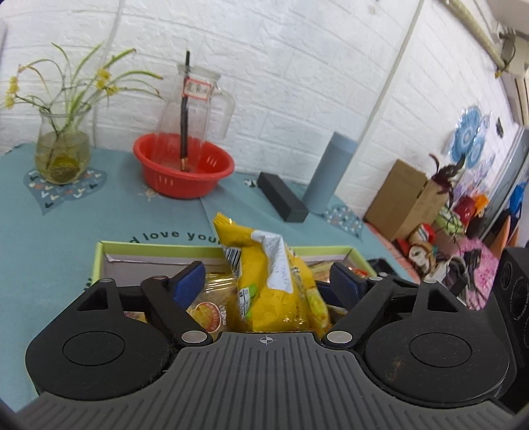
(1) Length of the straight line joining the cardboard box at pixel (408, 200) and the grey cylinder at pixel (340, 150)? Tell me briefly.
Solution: The cardboard box at pixel (408, 200) and the grey cylinder at pixel (340, 150) are 41.0cm apart.
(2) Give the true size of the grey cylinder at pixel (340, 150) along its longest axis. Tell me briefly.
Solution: Taking its longest dimension, the grey cylinder at pixel (340, 150) measures about 18.3cm.
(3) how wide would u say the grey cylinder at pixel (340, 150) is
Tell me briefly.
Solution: For the grey cylinder at pixel (340, 150), the width is 6.0cm.
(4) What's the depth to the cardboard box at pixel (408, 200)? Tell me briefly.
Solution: The distance between the lens and the cardboard box at pixel (408, 200) is 72.9cm.
